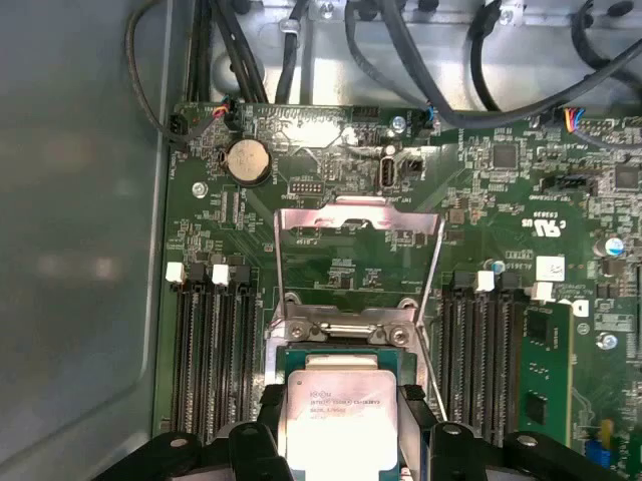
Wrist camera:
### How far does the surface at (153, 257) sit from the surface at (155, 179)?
0.036 m

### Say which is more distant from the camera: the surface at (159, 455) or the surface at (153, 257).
the surface at (153, 257)

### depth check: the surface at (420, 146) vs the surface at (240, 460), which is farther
the surface at (420, 146)

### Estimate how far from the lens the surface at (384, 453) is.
0.154 m

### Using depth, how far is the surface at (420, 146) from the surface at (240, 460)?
0.155 m

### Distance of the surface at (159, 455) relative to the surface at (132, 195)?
0.108 m

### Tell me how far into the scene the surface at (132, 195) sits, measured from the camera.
0.167 m

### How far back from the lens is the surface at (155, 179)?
0.187 m

